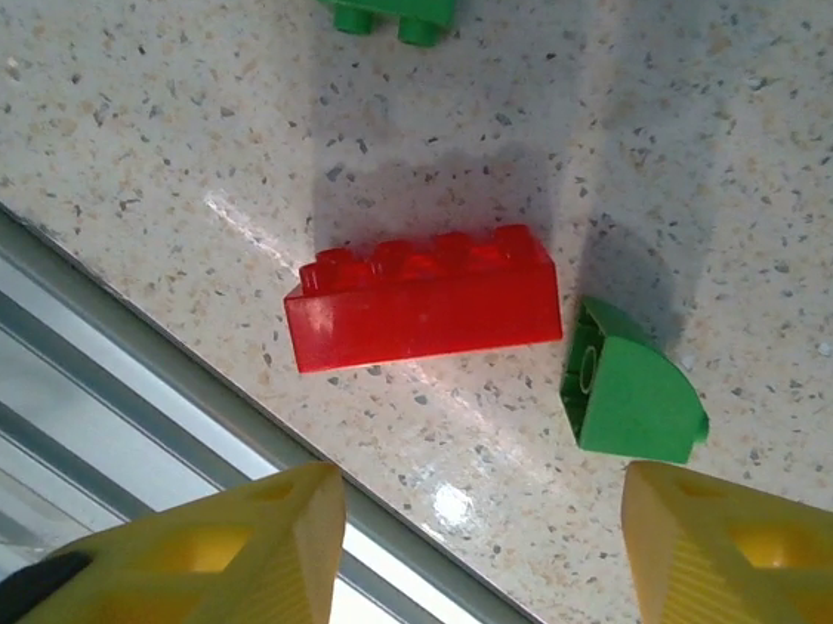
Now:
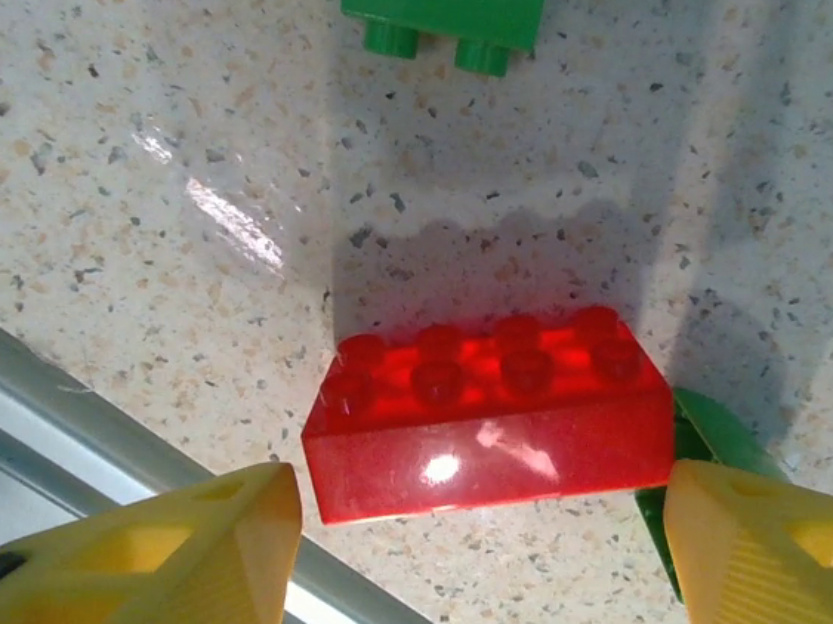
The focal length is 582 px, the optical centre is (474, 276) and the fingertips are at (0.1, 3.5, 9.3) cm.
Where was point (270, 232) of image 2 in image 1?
[266, 170]
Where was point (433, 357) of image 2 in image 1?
[385, 255]
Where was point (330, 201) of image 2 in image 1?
[312, 146]
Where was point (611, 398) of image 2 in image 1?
[510, 271]
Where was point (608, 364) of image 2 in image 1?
[509, 248]
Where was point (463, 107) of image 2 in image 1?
[409, 73]
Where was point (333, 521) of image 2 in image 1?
[307, 370]
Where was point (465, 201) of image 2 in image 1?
[412, 144]
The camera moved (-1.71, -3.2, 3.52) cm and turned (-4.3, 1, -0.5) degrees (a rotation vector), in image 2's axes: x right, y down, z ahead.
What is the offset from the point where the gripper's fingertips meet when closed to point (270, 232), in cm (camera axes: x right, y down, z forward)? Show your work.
Same point in image 1: (266, 170)
Lens distortion: small
With the camera's turn undone = (266, 170) rotated by (4.3, -1, 0.5) degrees = (252, 121)
Shift in y = 121 - 232 = -111 px
Pixels from centre = 121 - 276 = -155 px
Depth = (focal length · move down - pixels from centre · move ahead) / shift = (582 · (-3.2) - (-155) · 3.52) / (-111) = (-1862.4 - (-545.6)) / (-111) = -1316.8 / (-111) = 11.9 cm
Right of the camera = (x - centre x) · depth / focal length = (270 - 474) · 11.9 / 582 = -4.2 cm
Down from the camera = (y - centre y) · depth / focal length = (232 - 276) · 11.9 / 582 = -0.9 cm
From the fingertips = (right, down, depth) - fingertips = (-4.2, -0.9, 11.9) - (0.1, 3.5, 9.3) = (-4.3, -4.4, 2.6) cm
Would closing now pinch that exact spot? no
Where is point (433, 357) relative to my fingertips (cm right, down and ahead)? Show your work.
Same point in image 1: (385, 255)
Lens distortion: small
With the camera's turn undone = (385, 255) rotated by (4.3, -1, 0.5) degrees = (374, 210)
Shift in y = 210 - 357 = -147 px
Pixels from centre = 210 - 276 = -66 px
Depth = (focal length · move down - pixels from centre · move ahead) / shift = (582 · (-3.2) - (-66) · 3.52) / (-147) = (-1862.4 - (-232.32)) / (-147) = -1630.08 / (-147) = 11.1 cm
Right of the camera = (x - centre x) · depth / focal length = (433 - 474) · 11.1 / 582 = -0.8 cm
Down from the camera = (y - centre y) · depth / focal length = (357 - 276) · 11.1 / 582 = 1.5 cm
From the fingertips = (right, down, depth) - fingertips = (-0.8, 1.5, 11.1) - (0.1, 3.5, 9.3) = (-0.9, -2.0, 1.8) cm
Would closing now pinch that exact spot? no
